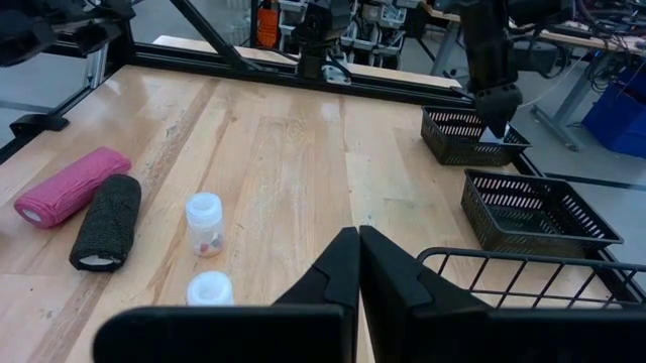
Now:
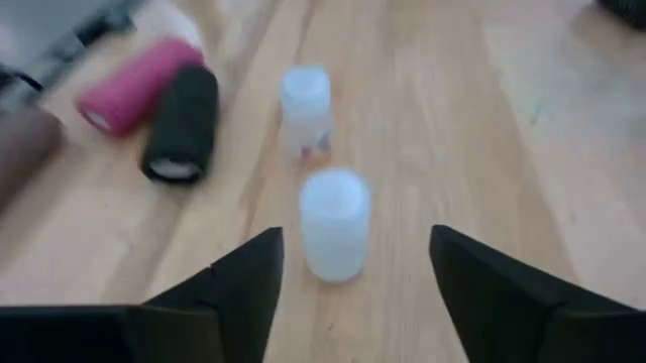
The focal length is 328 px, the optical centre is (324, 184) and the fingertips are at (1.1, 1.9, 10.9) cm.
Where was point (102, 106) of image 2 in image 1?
[39, 207]
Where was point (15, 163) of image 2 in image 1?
out of view
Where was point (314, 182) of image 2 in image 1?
[200, 279]
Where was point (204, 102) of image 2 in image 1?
[128, 208]
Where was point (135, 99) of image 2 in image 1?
[69, 200]
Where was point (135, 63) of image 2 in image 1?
[71, 169]
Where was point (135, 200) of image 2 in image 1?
[61, 285]
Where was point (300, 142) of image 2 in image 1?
[199, 241]
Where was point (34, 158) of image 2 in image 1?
out of view
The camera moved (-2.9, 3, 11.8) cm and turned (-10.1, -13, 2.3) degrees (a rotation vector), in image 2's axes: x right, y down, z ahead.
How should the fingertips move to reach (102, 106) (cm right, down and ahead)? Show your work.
Same point in image 1: (39, 207)
Lens distortion: small
Corrected for the turn = (39, 207) rotated by (10.1, 13, -2.3) degrees = (149, 158)
Disparity in y = 158 - 106 = 52 px
Pixels from centre = 158 - 184 = -26 px
Depth = (focal length × move down - pixels from centre × move ahead) / disparity = (328 × 3 - (-26) × 11.8) / 52 = (984 - (-306.8)) / 52 = 1290.8 / 52 = 24.8 cm
Right of the camera ≈ -17.0 cm
Down from the camera ≈ -6.0 cm
From the fingertips = (right, down, depth) - fingertips = (-17.0, -6.0, 24.8) - (1.1, 1.9, 10.9) = (-18.1, -7.9, 13.9) cm
Between the fingers? no
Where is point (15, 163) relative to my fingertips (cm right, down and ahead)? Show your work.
Same point in image 1: out of view, so can't triangulate
Estimated depth ≈ 22.2 cm
Right of the camera ≈ -21.2 cm
Down from the camera ≈ -1.4 cm
From the fingertips = (right, down, depth) - fingertips = (-21.2, -1.4, 22.2) - (1.1, 1.9, 10.9) = (-22.3, -3.3, 11.3) cm
Between the fingers? no
